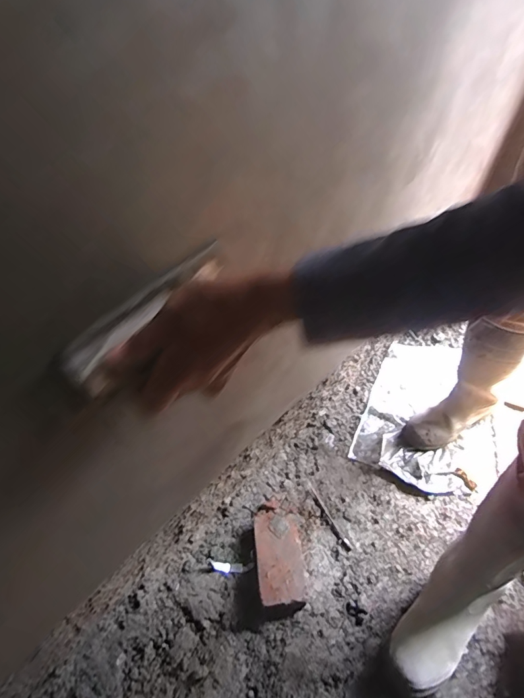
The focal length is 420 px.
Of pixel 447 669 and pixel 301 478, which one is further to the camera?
pixel 301 478

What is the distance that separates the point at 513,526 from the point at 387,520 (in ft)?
1.187

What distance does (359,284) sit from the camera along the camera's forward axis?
0.326 metres

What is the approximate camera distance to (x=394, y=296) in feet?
1.064

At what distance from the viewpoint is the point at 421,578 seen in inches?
32.07

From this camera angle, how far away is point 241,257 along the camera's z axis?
0.416 metres

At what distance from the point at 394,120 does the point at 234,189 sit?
26.3 centimetres

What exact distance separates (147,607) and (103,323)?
0.671 meters

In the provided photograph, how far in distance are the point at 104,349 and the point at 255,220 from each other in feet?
0.599

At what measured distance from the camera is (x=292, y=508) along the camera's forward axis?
3.010 ft

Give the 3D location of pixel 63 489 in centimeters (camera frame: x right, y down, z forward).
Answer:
(-19.9, 14.1, 42.3)

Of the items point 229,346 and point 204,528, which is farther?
point 204,528

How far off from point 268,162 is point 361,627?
2.610 ft

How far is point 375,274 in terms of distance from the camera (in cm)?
32.6

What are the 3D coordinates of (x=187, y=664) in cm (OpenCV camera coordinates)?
(-13.0, 55.0, 73.5)

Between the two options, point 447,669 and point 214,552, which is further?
point 214,552

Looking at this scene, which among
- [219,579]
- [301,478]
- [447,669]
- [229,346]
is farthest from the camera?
[301,478]

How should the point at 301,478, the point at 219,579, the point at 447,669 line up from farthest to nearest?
1. the point at 301,478
2. the point at 219,579
3. the point at 447,669

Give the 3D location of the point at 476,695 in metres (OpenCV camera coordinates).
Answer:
(0.351, 0.566, 0.690)

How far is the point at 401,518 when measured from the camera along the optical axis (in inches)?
35.44

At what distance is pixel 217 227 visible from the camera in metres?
0.367

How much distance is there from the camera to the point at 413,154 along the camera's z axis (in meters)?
0.583

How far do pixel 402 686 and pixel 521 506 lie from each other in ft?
1.276
